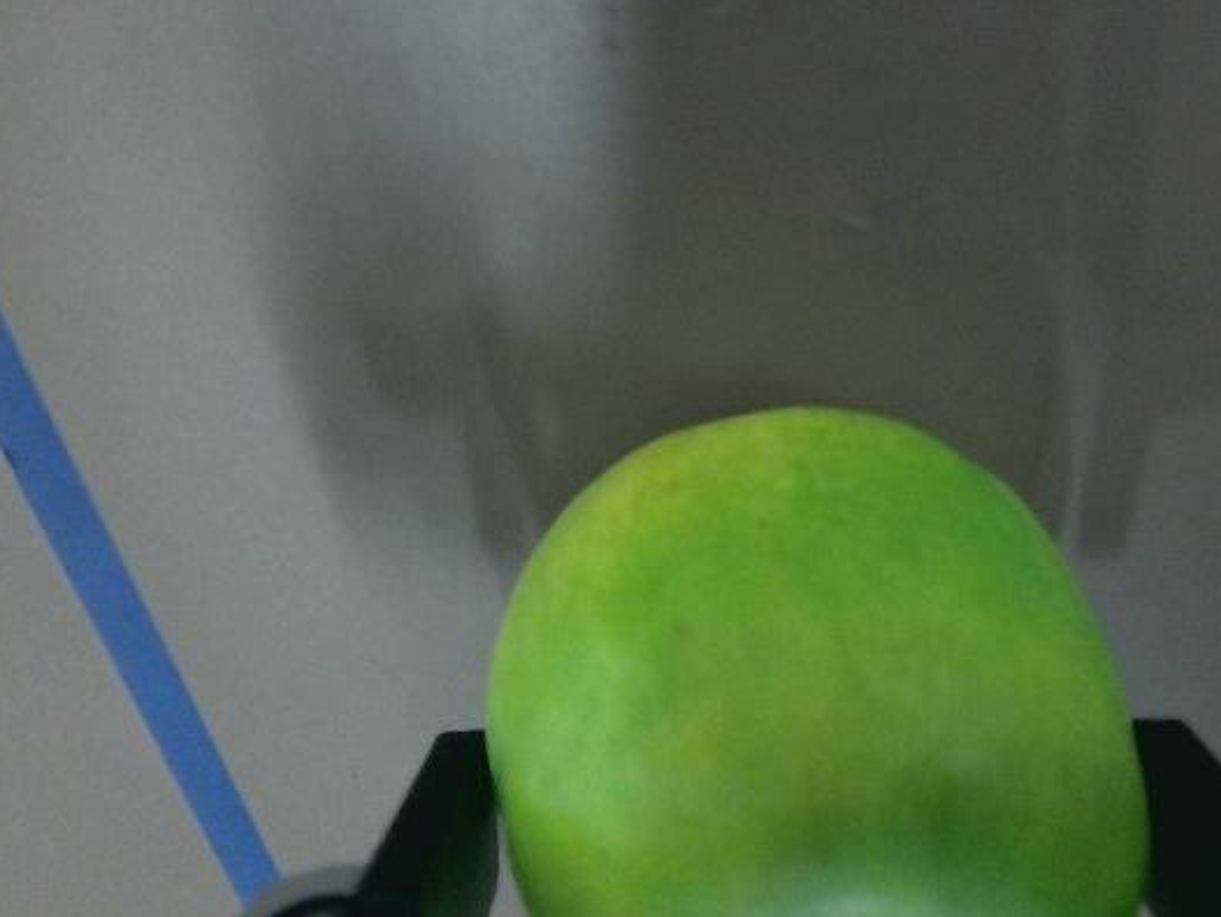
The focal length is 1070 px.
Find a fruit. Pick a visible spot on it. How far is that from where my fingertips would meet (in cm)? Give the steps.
Where the fingertips would meet: at (806, 751), depth ~ 16.0 cm
Fruit: at (802, 674), depth ~ 11.8 cm
Ahead = object depth - fingertip depth = 11.8 - 16.0 = -4.2 cm
Right of the fingertips ~ -0.4 cm
Down from the fingertips ~ -2.4 cm
Straight-line distance = sqrt(ahead**2 + right**2 + down**2) = sqrt((-4.2)**2 + (-0.4)**2 + (-2.4)**2) = 4.9 cm
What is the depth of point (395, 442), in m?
0.165
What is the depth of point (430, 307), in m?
0.155
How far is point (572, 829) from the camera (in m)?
0.120
